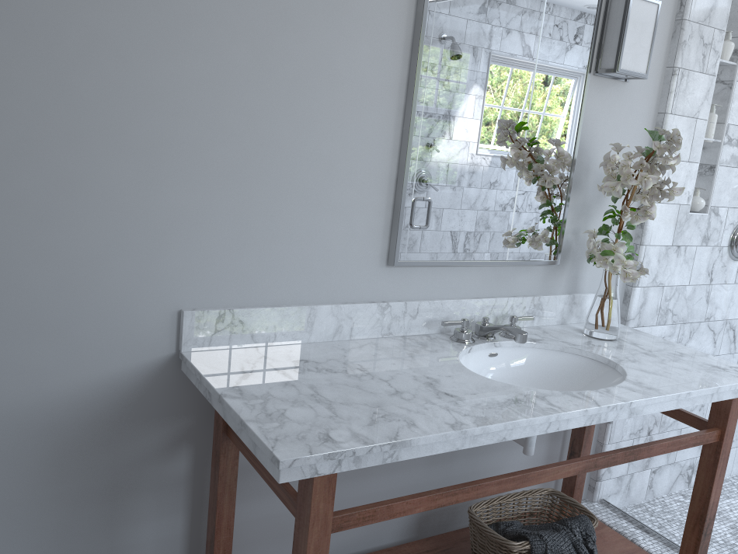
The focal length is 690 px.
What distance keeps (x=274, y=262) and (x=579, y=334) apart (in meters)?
1.13

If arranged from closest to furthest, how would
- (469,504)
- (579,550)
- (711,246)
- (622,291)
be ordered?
(579,550), (469,504), (622,291), (711,246)

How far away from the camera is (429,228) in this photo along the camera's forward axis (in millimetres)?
2073

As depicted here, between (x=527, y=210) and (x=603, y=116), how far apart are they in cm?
46

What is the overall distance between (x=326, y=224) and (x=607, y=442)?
158 centimetres

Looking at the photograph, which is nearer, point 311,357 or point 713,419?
point 311,357

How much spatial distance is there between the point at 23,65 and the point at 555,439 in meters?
2.16

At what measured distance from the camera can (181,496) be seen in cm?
188

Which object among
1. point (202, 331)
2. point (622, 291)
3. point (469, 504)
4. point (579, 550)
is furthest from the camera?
point (622, 291)

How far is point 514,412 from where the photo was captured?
5.27ft

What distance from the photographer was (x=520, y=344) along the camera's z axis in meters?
2.21

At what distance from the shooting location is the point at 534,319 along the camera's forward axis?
2.41m

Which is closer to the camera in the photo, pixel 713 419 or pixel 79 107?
pixel 79 107

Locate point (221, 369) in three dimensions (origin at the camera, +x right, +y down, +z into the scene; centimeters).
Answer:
(-36, 22, 167)

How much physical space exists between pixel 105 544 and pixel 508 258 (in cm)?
145

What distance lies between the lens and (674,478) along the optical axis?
484 centimetres

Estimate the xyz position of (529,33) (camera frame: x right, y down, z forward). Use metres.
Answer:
(0.49, -0.74, 2.10)

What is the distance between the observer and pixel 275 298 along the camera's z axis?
1.89 metres

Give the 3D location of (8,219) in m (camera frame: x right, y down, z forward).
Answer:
(-0.79, -0.13, 1.50)

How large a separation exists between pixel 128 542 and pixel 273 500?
416 millimetres

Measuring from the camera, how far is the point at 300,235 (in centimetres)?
188

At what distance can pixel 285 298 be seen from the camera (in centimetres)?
190

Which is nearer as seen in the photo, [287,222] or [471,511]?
[287,222]
